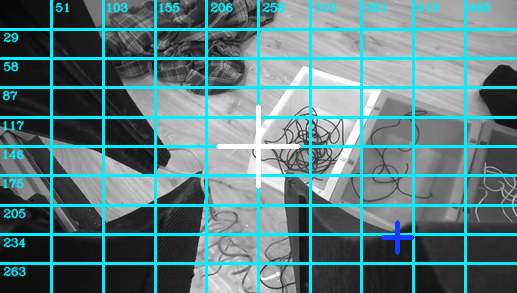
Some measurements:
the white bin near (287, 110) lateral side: Right
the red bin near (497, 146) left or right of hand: Right
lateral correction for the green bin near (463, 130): Right
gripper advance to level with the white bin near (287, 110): 212 millimeters
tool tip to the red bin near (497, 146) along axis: 125 millimeters
